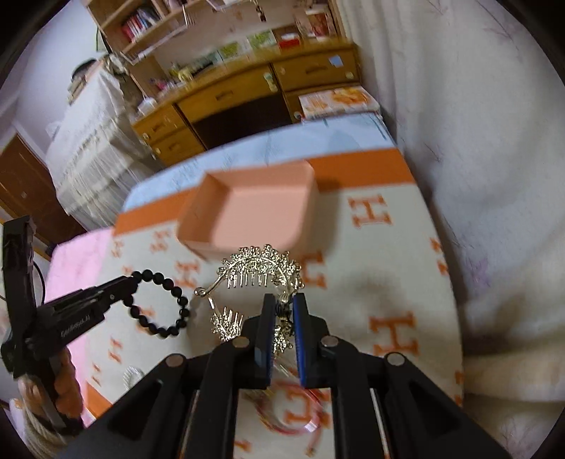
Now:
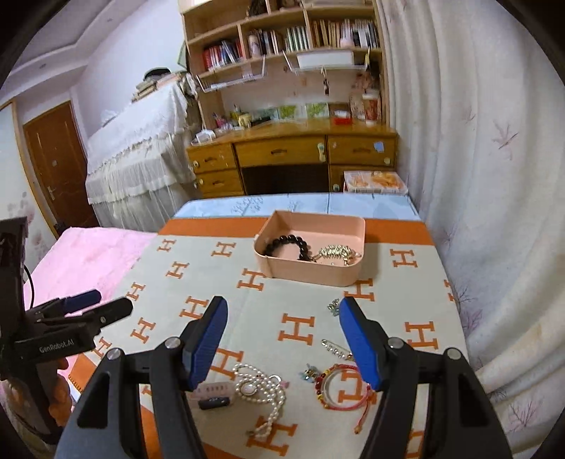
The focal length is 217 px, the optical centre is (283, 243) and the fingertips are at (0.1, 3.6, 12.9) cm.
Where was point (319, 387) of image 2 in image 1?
[260, 407]
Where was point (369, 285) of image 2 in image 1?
[318, 263]
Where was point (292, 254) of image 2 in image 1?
[225, 231]
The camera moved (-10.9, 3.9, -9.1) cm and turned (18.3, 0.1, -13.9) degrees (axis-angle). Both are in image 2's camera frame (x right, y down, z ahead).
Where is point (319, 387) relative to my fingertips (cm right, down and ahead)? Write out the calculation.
Match in image 1: (260, 407)
Lens distortion: too large to triangulate
Estimated depth ~ 20.3 cm
Right of the camera ~ 4.0 cm
Down from the camera ~ 16.3 cm
Offset = (right, down, depth) - fingertips = (4.0, 16.3, 20.3) - (0.1, 3.6, 12.9) = (3.9, 12.7, 7.4) cm
If I closed now, would that point be between the fingertips? no
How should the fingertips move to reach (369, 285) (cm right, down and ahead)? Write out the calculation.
Match in image 1: (318, 263)
Lens distortion: too large to triangulate
Estimated depth ~ 30.9 cm
Right of the camera ~ 13.2 cm
Down from the camera ~ 6.5 cm
Offset = (right, down, depth) - fingertips = (13.2, 6.5, 30.9) - (0.1, 3.6, 12.9) = (13.1, 2.9, 18.0) cm
If I closed now, would that point be between the fingertips? no
